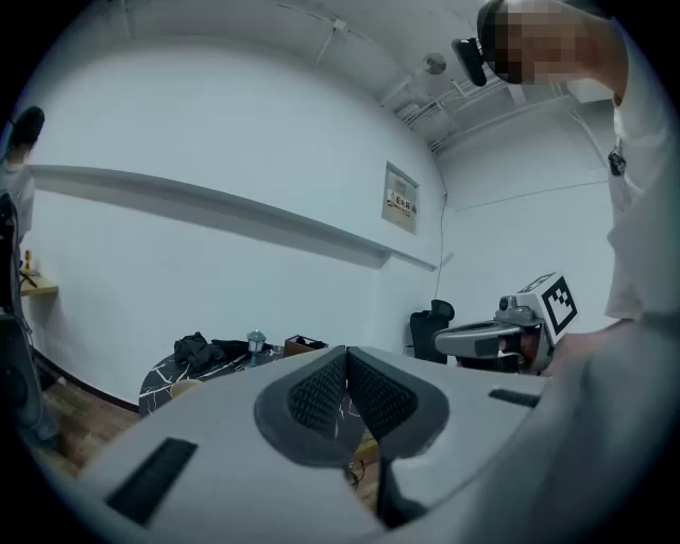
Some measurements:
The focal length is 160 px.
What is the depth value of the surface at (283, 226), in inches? 36.4 in
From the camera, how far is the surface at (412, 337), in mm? 1175 mm
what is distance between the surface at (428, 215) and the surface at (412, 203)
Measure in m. 0.230 m
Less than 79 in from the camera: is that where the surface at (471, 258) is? yes
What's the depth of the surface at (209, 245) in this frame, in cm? 71.7 cm
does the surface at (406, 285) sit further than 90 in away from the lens no
